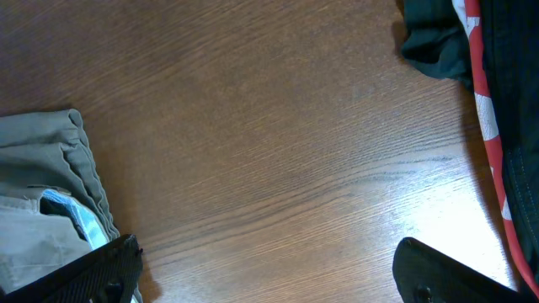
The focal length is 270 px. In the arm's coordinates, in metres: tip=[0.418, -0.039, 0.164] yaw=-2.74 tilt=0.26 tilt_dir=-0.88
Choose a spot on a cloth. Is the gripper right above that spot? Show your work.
Cloth: pixel (45, 152)
Where the gripper would land: (281, 154)
Gap right in the picture ≈ -0.247 m
Gap up in the picture ≈ -0.004 m
Picture right, in the arm's axes = (cos(yaw), sin(yaw)) = (cos(-2.74), sin(-2.74)) = (-0.920, -0.391)
Picture up, in the arm's axes = (-sin(yaw), cos(yaw)) = (0.391, -0.920)
Move = gap right × picture right + gap up × picture up = -0.247 × (-0.920, -0.391) + (-0.004) × (0.391, -0.920) = (0.226, 0.100) m
Target = tip + move = (0.418, -0.039) + (0.226, 0.100) = (0.644, 0.061) m
Distance to move = √(0.226² + 0.100²) = 0.247 m
Lined up (within 0.02 m)? 0.247 ≥ 0.02, so no
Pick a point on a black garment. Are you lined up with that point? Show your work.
Black garment: pixel (434, 50)
Where the gripper would land: (281, 154)
Gap right in the picture ≈ 0.126 m
Gap up in the picture ≈ 0.094 m
Picture right, in the arm's axes = (cos(yaw), sin(yaw)) = (cos(-2.74), sin(-2.74)) = (-0.920, -0.391)
Picture up, in the arm's axes = (-sin(yaw), cos(yaw)) = (0.391, -0.920)
Move = gap right × picture right + gap up × picture up = 0.126 × (-0.920, -0.391) + 0.094 × (0.391, -0.920) = (-0.079, -0.136) m
Target = tip + move = (0.418, -0.039) + (-0.079, -0.136) = (0.339, -0.175) m
Distance to move = √((-0.079)² + (-0.136)²) = 0.157 m
Lined up (within 0.02 m)? 0.157 ≥ 0.02, so no
